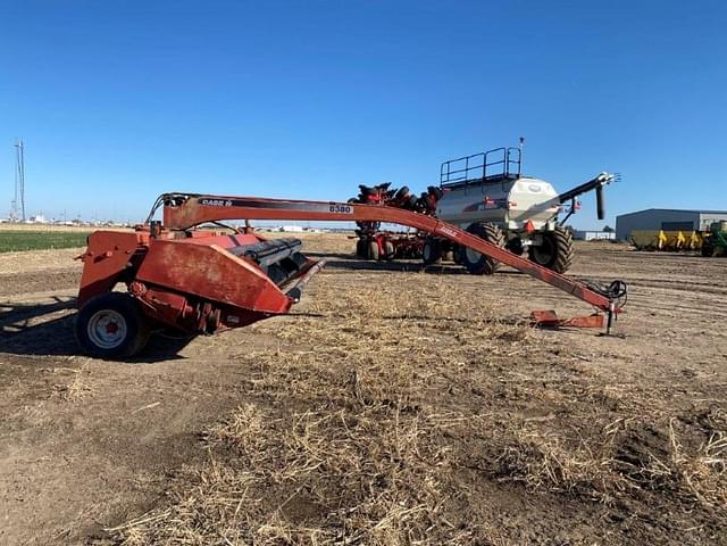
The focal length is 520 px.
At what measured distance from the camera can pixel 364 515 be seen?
8.54 feet

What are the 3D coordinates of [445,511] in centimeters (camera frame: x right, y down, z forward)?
(42, 122, 267)

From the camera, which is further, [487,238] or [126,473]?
[487,238]

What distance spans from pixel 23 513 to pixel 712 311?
9.92 m

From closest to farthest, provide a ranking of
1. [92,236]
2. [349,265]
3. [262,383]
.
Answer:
[262,383] → [92,236] → [349,265]

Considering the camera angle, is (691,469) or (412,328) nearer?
(691,469)

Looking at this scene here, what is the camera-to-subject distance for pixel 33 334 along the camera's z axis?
21.2 feet

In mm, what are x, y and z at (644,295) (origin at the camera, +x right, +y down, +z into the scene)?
(5922, 467, 10969)

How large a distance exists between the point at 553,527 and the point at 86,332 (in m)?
4.62

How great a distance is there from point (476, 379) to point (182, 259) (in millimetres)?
2949

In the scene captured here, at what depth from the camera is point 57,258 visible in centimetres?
1938

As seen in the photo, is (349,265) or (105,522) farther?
(349,265)

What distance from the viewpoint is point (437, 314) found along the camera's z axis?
25.9 ft

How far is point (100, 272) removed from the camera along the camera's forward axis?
17.5 feet

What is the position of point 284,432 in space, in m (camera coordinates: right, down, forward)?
(-0.54, 1.09, 3.54)

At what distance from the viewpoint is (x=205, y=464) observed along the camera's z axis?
10.3 feet

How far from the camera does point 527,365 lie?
5312 mm

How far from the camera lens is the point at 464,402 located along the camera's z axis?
4230 mm

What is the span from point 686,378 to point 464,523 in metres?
3.52

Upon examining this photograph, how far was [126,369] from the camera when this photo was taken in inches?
200

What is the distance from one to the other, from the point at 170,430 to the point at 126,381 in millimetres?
1320

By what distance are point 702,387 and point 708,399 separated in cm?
36

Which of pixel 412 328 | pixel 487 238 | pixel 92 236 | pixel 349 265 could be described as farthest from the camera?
pixel 349 265
